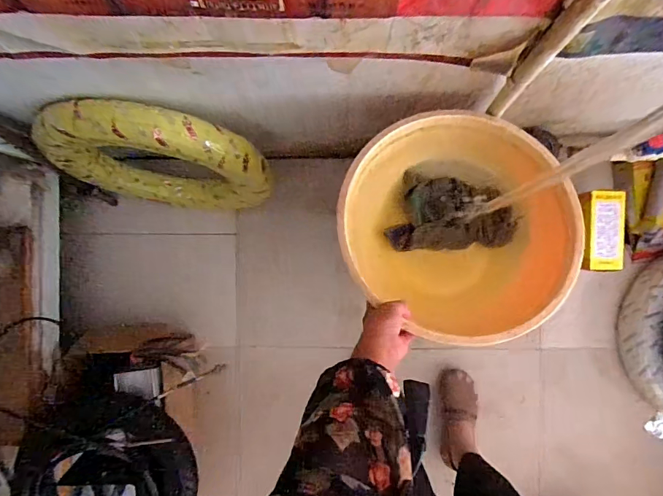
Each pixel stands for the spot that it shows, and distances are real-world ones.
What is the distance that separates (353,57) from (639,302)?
986 mm

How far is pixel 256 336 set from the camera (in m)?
1.27

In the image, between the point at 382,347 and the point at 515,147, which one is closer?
the point at 382,347

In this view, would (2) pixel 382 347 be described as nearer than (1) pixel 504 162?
Yes

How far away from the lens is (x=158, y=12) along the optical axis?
1.566 ft

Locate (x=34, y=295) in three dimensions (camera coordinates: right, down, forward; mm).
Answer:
(-658, 107, 954)

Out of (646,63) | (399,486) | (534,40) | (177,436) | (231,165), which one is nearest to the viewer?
(399,486)

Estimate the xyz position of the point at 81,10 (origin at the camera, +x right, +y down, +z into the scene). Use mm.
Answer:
(-268, -254, 473)

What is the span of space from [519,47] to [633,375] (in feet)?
3.25

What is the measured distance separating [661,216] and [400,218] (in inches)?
27.99

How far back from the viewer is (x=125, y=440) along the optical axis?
0.90m

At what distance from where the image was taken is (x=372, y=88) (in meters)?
0.71

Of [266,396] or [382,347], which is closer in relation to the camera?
[382,347]

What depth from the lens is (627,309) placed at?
43.84 inches

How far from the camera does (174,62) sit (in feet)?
1.93

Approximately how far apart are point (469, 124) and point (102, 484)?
3.234ft

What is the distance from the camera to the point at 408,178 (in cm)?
79.5

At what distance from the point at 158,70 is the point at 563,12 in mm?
510

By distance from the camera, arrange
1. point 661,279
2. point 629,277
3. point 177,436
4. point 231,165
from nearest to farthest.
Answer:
point 231,165, point 177,436, point 661,279, point 629,277

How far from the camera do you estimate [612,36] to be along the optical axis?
0.53 metres

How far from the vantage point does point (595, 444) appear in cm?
125.7

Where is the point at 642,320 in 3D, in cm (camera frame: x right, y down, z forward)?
(78.2, 18.4, 105.9)

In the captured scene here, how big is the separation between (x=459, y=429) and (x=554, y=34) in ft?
3.06
